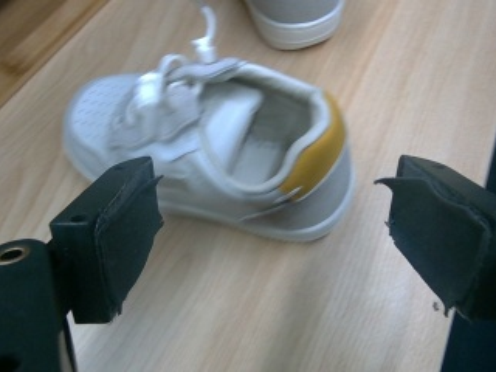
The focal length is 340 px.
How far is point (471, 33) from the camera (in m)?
0.228
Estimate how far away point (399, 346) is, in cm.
15.2
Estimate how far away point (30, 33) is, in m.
0.259
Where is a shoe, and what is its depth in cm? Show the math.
Pixel: (296, 24)
Endpoints: (256, 24), (337, 24)
Apparent span = 337 - 256 = 81 px
Real span: about 5.4 cm
Distance from the camera = focal length * real span / apparent span = 340 * 5.4 / 81 = 22.7 cm
